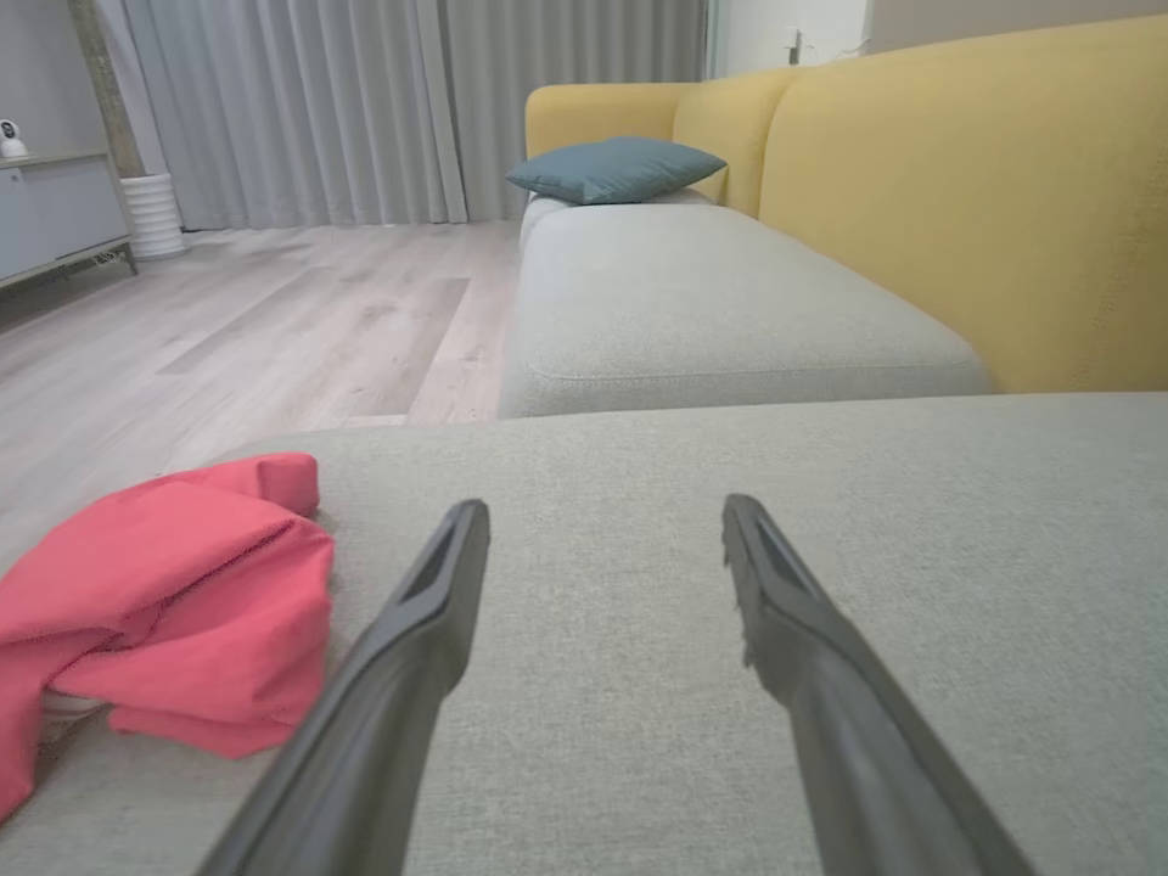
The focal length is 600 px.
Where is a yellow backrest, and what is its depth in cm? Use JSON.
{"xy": [1096, 184], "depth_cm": 56.6}
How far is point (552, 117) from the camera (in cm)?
256.9
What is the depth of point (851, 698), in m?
0.07
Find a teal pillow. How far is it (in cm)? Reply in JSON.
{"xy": [627, 168], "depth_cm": 159.2}
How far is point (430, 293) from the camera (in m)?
2.15
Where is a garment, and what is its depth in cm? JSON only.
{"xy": [156, 616], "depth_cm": 22.6}
